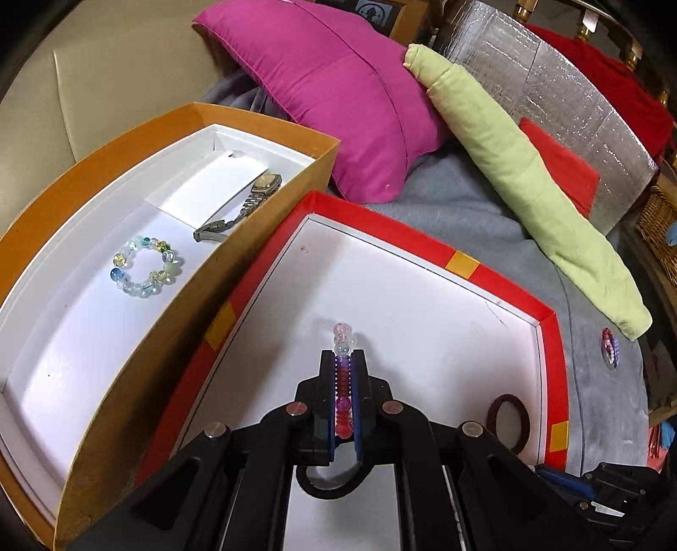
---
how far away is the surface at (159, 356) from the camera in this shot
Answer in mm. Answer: I'd estimate 92 mm.
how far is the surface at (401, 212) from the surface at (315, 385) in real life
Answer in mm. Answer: Around 208 mm, point to point.
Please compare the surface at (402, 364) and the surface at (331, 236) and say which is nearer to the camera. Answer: Going with the surface at (402, 364).
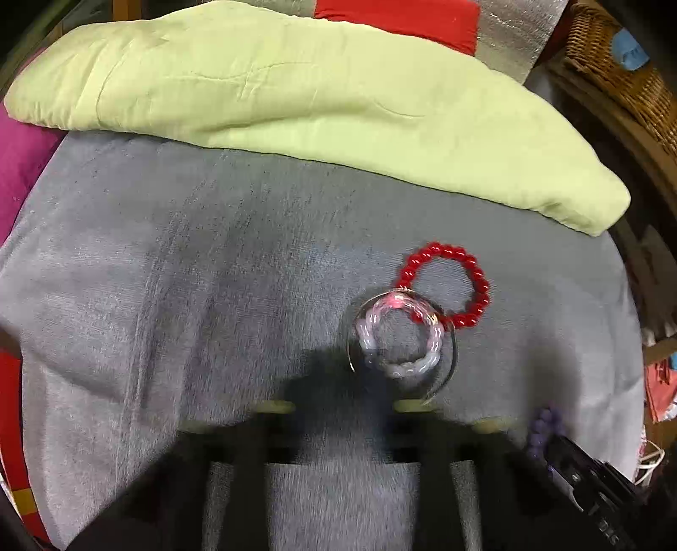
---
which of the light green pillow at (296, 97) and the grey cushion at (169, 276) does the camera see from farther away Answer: My answer is the light green pillow.
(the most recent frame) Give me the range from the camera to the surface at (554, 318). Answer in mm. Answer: The surface at (554, 318) sits about 162 mm away.
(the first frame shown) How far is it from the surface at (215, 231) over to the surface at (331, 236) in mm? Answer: Approximately 93 mm.
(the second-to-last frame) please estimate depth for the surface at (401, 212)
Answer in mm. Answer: Around 250 mm.
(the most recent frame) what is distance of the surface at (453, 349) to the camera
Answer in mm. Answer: That's 137 mm.
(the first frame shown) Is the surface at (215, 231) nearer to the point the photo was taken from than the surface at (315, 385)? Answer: No
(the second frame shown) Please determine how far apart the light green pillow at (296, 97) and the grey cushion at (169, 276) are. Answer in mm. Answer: Close to 152 mm.
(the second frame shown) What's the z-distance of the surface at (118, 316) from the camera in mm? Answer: Depth: 115 mm.
